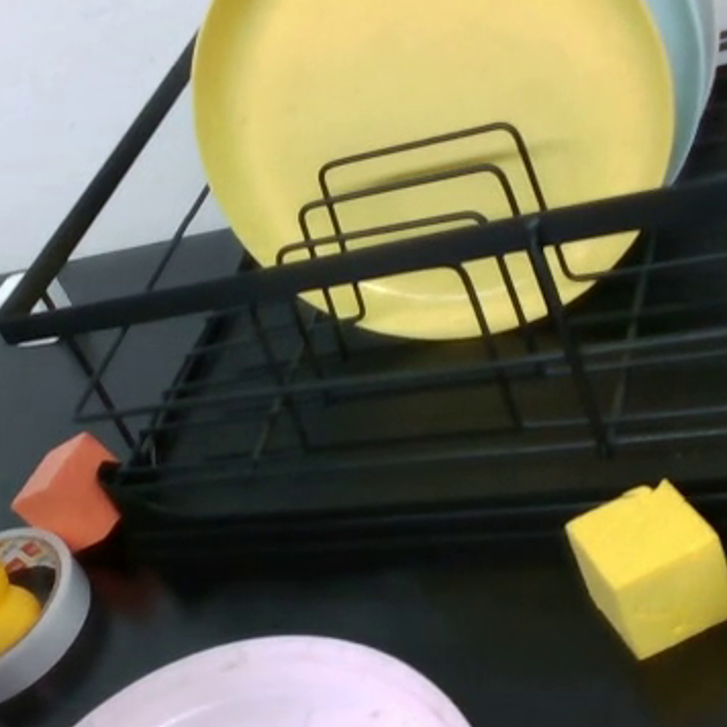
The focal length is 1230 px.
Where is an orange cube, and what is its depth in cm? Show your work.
Location: (62, 499)
Opposite edges: (51, 531), (108, 452)
Span in pixels = sqrt((108 - 51)^2 + (531 - 452)^2) = 97 px
Actual span: about 4.5 cm
Depth = focal length * actual span / span in pixels = 1230 * 4.5 / 97 = 57.1 cm
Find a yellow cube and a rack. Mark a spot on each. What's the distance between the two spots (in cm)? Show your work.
Yellow cube: pixel (652, 562), depth: about 39.9 cm
Rack: pixel (715, 362), depth: about 48.4 cm
Gap in the image plane: about 9.1 cm
Depth gap = 48.4 - 39.9 = 8.5 cm
Straight-line distance = sqrt(gap in the image plane^2 + depth gap^2) = sqrt(9.1^2 + 8.5^2) = 12.5 cm
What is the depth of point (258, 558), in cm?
52.2
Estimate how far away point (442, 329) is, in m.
0.550
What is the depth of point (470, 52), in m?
0.495
